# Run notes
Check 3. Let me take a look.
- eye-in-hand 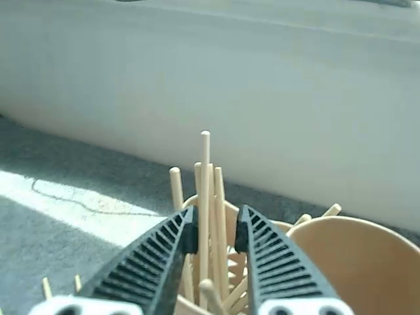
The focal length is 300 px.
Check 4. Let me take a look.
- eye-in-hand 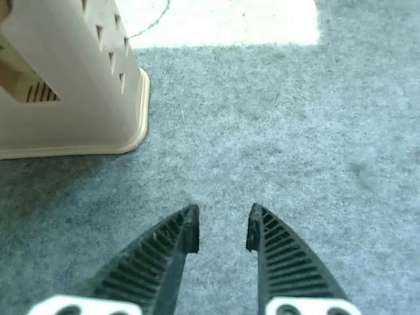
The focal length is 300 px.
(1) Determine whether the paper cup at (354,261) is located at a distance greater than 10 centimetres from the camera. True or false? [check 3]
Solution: True.
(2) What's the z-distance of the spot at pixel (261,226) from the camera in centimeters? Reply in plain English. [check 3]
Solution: Depth: 11.3 centimetres.
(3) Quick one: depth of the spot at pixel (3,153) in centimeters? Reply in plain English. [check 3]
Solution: Approximately 50.4 centimetres.
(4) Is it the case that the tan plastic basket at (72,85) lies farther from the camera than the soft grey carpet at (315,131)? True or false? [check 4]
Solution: False.
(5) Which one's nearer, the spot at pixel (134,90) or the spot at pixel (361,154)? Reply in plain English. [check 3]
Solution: The spot at pixel (361,154) is in front.
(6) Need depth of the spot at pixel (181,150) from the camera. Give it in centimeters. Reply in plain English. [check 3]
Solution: Roughly 48.3 centimetres.
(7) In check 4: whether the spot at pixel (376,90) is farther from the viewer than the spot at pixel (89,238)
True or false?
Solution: True.
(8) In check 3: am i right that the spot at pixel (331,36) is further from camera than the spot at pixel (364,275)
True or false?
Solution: True.
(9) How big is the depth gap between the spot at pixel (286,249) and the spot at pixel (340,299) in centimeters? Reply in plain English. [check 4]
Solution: Around 2.1 centimetres deeper.
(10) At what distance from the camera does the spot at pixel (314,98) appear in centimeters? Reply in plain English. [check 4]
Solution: 21.4 centimetres from the camera.
